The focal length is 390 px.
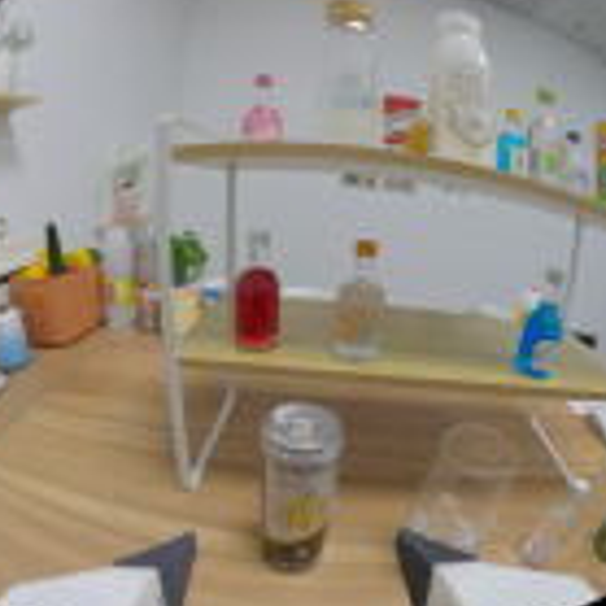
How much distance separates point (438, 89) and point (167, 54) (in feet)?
6.550

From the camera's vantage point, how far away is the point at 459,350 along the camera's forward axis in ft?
1.149

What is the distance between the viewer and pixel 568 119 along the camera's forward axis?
67.95 inches

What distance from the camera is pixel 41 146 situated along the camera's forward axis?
0.910 meters

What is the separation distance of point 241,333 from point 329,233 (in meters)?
1.829

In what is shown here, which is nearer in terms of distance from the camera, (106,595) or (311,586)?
(106,595)

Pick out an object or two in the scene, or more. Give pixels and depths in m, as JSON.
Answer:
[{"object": "cylindrical can", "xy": [298, 486], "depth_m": 0.225}]

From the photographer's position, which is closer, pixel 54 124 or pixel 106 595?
pixel 106 595

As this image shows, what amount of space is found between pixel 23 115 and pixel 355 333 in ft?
3.807

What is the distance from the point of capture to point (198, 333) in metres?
0.355

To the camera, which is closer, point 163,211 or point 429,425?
point 163,211

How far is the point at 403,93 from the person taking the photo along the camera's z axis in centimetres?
182.8

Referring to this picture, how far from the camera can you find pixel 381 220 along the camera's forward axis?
6.695 ft

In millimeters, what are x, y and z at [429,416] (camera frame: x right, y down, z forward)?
(186, 161, 517)

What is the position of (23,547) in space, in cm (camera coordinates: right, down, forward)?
(-26.6, 22.0, 22.7)

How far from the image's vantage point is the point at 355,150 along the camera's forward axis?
24.5 centimetres

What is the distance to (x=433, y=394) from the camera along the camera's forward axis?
0.579 meters

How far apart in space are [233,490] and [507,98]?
238.9 centimetres
